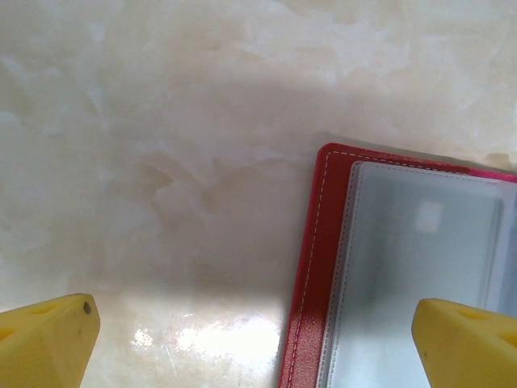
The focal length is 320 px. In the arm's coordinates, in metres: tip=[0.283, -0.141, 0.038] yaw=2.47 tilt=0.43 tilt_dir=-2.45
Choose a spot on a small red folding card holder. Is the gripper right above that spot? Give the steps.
Small red folding card holder: pixel (336, 158)
Going straight down, the gripper lands at: (249, 284)
Error right in the picture: about 0.032 m
Error up in the picture: about 0.048 m
Picture right, in the arm's axes = (cos(yaw), sin(yaw)) = (cos(2.47), sin(2.47)) = (-0.783, 0.622)
Picture up, in the arm's axes = (-sin(yaw), cos(yaw)) = (-0.622, -0.783)
Move = error right * picture right + error up * picture up = 0.032 * (-0.783, 0.622) + 0.048 * (-0.622, -0.783) = (-0.055, -0.018) m
Goal = tip + move = (0.283, -0.141) + (-0.055, -0.018) = (0.228, -0.159) m
Length of the move = sqrt((-0.055)^2 + (-0.018)^2) = 0.058 m
Lined up (within 0.02 m)? 0.058 >= 0.02, so no
